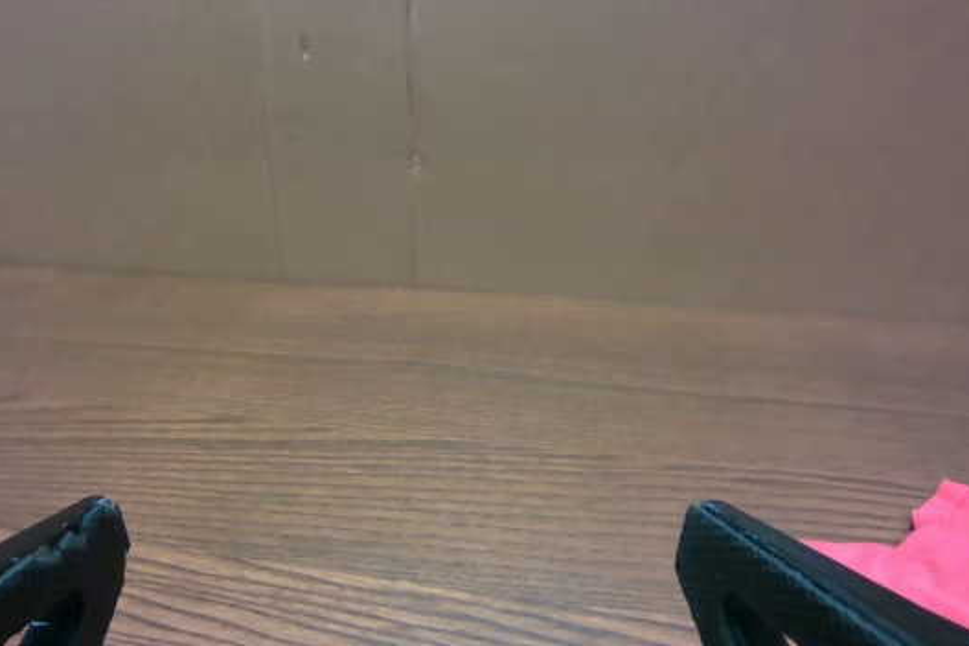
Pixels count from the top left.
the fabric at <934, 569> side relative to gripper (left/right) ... right
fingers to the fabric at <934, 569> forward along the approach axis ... 15 cm
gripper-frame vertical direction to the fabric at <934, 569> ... down
